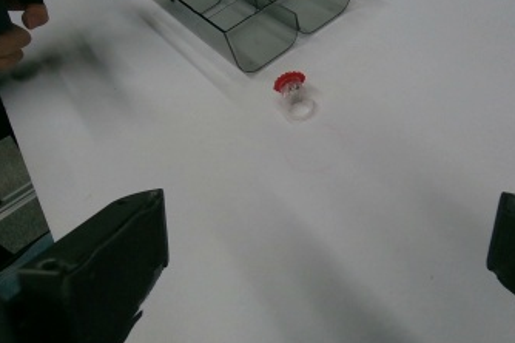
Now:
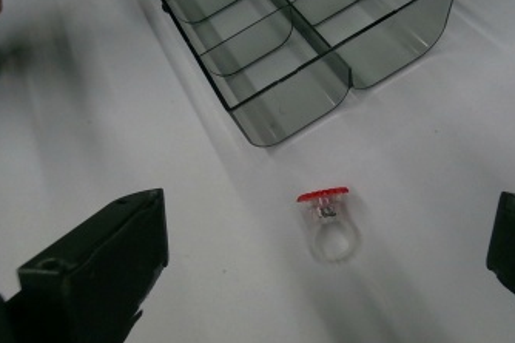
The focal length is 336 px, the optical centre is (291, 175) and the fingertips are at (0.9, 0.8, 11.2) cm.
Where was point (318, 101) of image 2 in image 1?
[278, 38]
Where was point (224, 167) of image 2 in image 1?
[221, 91]
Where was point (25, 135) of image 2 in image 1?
[65, 105]
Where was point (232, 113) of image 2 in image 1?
[226, 35]
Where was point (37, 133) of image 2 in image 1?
[75, 104]
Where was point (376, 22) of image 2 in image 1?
out of view
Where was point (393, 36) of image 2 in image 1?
[315, 1]
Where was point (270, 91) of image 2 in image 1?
[248, 23]
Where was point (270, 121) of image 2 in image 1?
[250, 48]
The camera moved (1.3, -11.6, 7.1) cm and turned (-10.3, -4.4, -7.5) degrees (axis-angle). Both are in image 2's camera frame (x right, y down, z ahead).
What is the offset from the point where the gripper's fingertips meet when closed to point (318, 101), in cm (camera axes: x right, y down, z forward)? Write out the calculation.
Same point in image 1: (278, 38)
Lens distortion: small
With the camera's turn undone = (278, 38) rotated by (10.3, 4.4, 7.5) degrees = (328, -38)
Shift in y = -38 - 101 = -139 px
Pixels from centre = -38 - 175 = -213 px
Depth = (focal length * move down - pixels from centre * move ahead) / shift = (336 * (-11.6) - (-213) * 7.1) / (-139) = (-3897.6 - (-1512.3)) / (-139) = -2385.3 / (-139) = 17.2 cm
Right of the camera = (x - centre x) * depth / focal length = (318 - 291) * 17.2 / 336 = 1.4 cm
Down from the camera = (y - centre y) * depth / focal length = (101 - 175) * 17.2 / 336 = -3.8 cm
From the fingertips = (right, down, depth) - fingertips = (1.4, -3.8, 17.2) - (0.9, 0.8, 11.2) = (0.5, -4.6, 6.0) cm
Is that point where the fingertips would close? no
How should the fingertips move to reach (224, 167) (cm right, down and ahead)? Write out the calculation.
Same point in image 1: (221, 91)
Lens distortion: small
With the camera's turn undone = (221, 91) rotated by (10.3, 4.4, 7.5) degrees = (260, 17)
Shift in y = 17 - 167 = -150 px
Pixels from centre = 17 - 175 = -158 px
Depth = (focal length * move down - pixels from centre * move ahead) / shift = (336 * (-11.6) - (-158) * 7.1) / (-150) = (-3897.6 - (-1121.8)) / (-150) = -2775.8 / (-150) = 18.5 cm
Right of the camera = (x - centre x) * depth / focal length = (224 - 291) * 18.5 / 336 = -3.7 cm
Down from the camera = (y - centre y) * depth / focal length = (167 - 175) * 18.5 / 336 = -0.4 cm
From the fingertips = (right, down, depth) - fingertips = (-3.7, -0.4, 18.5) - (0.9, 0.8, 11.2) = (-4.6, -1.2, 7.3) cm
Is that point where the fingertips would close? no
